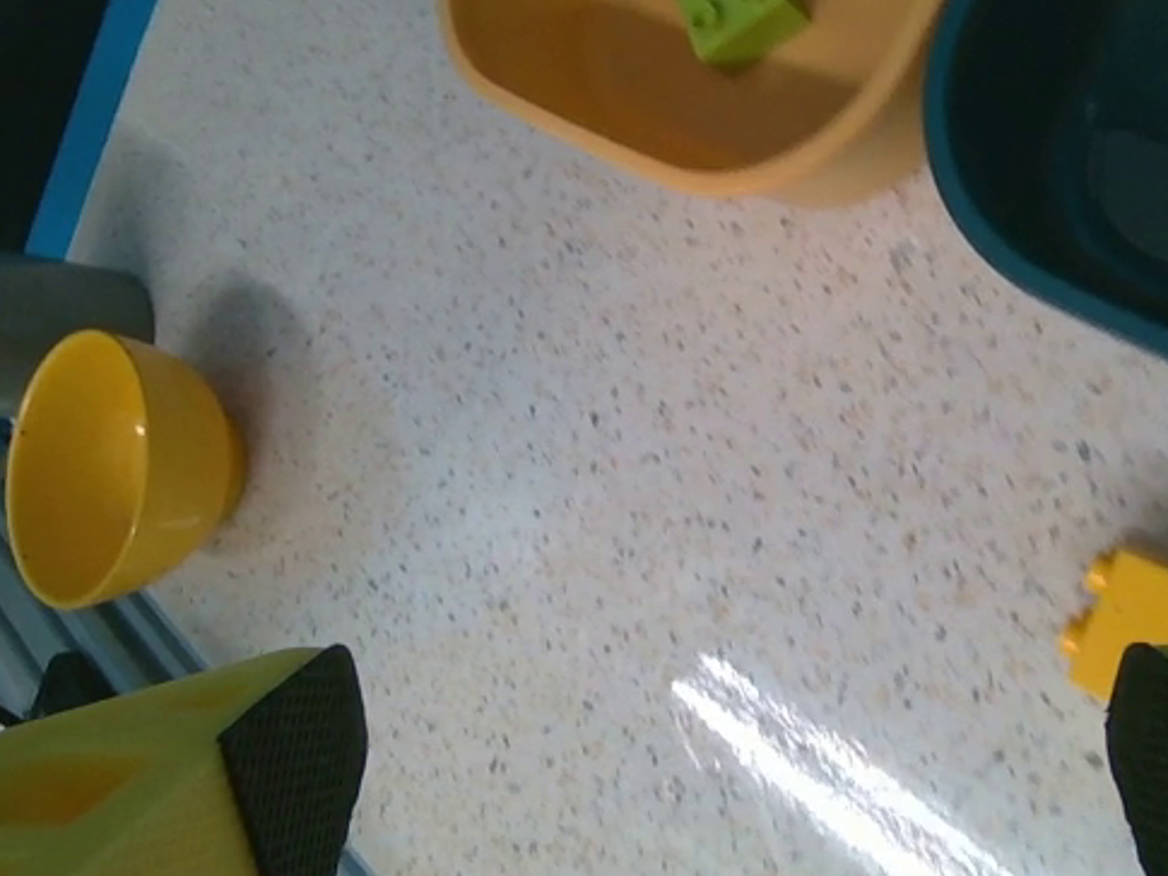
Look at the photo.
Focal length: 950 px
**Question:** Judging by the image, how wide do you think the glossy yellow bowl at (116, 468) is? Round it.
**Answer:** 4 in

